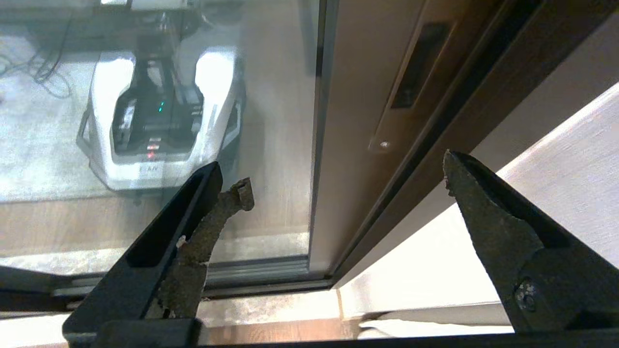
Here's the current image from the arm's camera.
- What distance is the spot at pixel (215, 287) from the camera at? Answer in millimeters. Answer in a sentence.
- The camera is separated from the spot at pixel (215, 287) by 1065 mm.
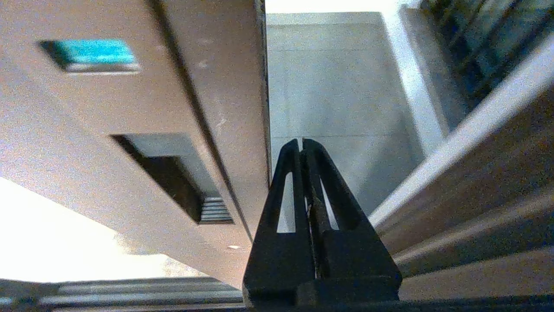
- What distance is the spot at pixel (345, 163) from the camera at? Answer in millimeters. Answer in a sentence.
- The camera is separated from the spot at pixel (345, 163) by 1232 mm.
